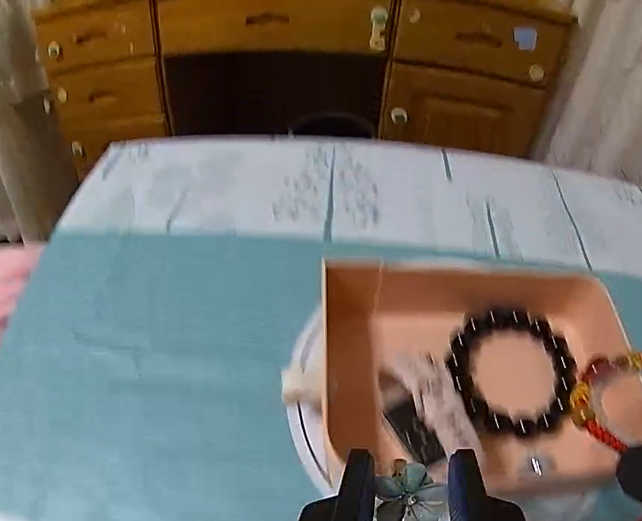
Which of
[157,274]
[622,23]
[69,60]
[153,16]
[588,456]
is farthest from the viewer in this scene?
[69,60]

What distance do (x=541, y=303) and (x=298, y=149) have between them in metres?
0.259

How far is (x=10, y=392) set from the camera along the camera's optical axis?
25.7 centimetres

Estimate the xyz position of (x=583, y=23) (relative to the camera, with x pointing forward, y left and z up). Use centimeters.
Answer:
(70.7, -46.9, 49.2)

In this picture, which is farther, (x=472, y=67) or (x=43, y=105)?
(x=43, y=105)

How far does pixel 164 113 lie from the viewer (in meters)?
1.027

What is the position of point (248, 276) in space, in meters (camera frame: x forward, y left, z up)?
(0.317, 0.050, -0.010)

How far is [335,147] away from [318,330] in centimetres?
20.6

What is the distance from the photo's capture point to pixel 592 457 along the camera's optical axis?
0.214 metres

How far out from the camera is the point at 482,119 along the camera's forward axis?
0.925 meters

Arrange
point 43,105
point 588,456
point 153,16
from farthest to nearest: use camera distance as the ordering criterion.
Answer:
point 43,105 → point 153,16 → point 588,456

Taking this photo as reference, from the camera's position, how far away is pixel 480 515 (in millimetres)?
80

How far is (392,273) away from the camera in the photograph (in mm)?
261

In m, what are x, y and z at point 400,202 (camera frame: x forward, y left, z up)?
(0.371, -0.063, 0.048)

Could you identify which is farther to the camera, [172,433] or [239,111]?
[239,111]

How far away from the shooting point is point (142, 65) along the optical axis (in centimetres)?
93.1

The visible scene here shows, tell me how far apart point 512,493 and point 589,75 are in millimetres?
776

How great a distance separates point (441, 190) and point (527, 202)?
7.9 cm

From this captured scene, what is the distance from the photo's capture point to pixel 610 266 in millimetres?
326

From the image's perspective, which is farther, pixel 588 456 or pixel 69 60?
pixel 69 60

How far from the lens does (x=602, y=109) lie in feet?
2.082

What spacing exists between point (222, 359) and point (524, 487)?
185mm

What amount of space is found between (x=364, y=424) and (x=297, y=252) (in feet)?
0.459
